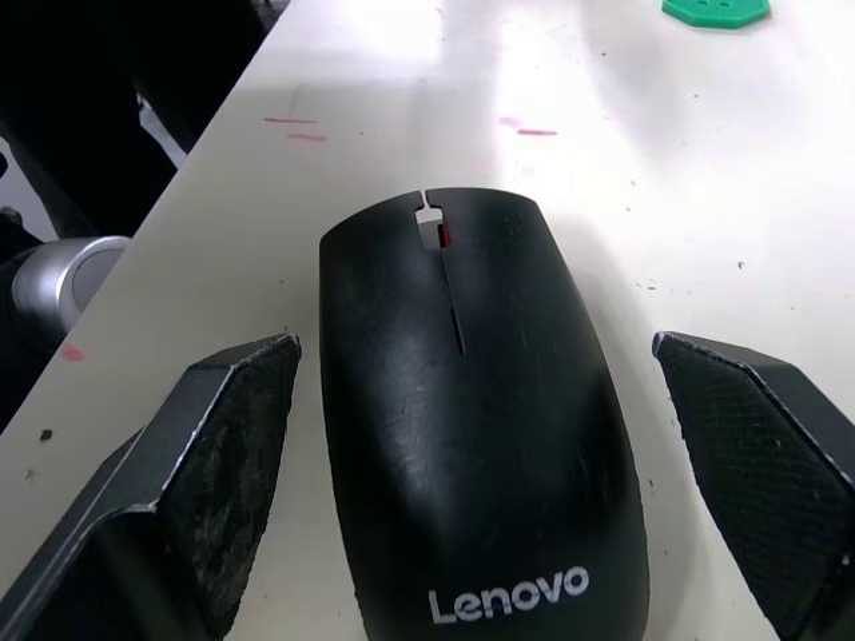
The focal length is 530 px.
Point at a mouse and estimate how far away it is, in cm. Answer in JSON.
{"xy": [485, 480], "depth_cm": 8.7}
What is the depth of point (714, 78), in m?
0.207
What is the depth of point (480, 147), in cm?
19.1
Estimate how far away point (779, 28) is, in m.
0.225
